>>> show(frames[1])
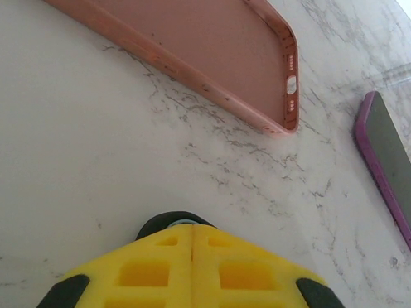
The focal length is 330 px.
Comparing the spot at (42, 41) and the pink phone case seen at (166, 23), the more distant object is the pink phone case seen at (166, 23).
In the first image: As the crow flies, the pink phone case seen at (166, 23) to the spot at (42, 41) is 2.1 inches.
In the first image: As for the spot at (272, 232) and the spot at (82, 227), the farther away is the spot at (272, 232).
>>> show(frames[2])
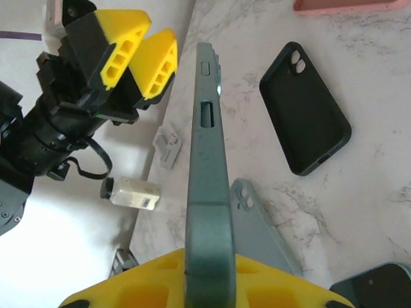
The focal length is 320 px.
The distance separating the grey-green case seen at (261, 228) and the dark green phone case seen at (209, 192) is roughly 11.4 inches.
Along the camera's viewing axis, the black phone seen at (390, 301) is 8.3 inches out.
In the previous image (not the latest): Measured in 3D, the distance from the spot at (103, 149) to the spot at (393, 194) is 9.6 inches.
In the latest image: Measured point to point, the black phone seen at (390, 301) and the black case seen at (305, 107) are 7.5 inches apart.
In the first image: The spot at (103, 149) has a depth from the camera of 4.0 inches.
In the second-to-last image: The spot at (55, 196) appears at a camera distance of 3.5 inches.
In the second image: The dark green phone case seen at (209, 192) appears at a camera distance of 2.8 inches.
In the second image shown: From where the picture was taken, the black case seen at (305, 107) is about 13.1 inches away.
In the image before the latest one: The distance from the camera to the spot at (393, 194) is 10.3 inches.
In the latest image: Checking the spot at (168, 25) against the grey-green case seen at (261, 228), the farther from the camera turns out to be the spot at (168, 25).
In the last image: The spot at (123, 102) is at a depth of 11.7 inches.
